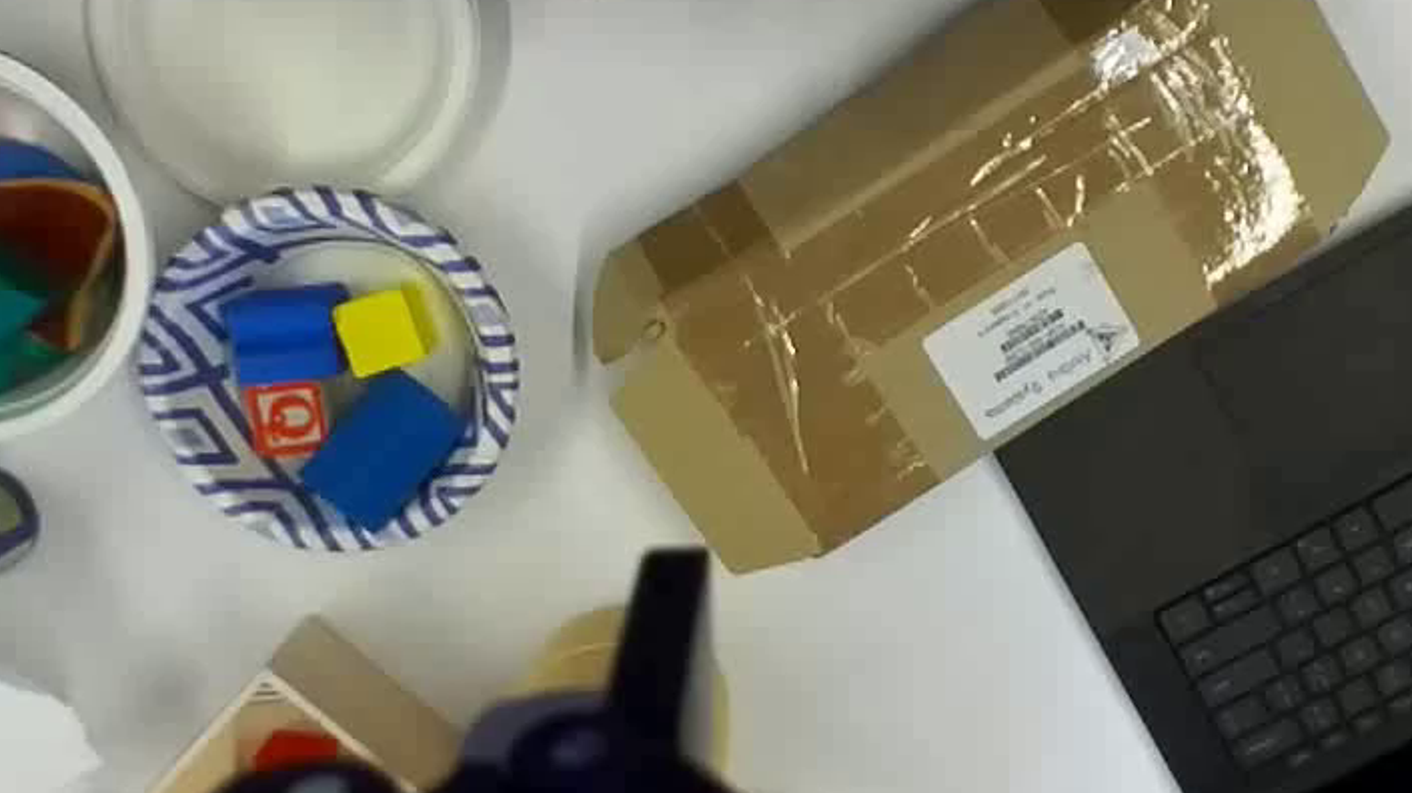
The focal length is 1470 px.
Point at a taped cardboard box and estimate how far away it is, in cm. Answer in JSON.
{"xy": [978, 217], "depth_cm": 55.8}
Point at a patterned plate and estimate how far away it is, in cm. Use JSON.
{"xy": [187, 385], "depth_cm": 58.5}
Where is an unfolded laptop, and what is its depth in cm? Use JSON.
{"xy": [1388, 335], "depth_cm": 63.4}
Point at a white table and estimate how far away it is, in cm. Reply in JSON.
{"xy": [738, 55], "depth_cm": 59.3}
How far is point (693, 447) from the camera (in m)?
0.58
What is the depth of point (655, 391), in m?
0.57
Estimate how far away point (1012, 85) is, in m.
0.55
